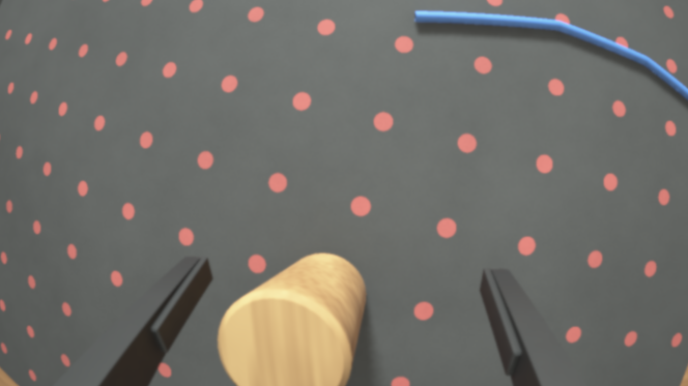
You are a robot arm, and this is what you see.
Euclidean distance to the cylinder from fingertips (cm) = 1.9
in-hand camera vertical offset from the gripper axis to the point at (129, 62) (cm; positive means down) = -4.8
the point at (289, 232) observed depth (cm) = 12.5
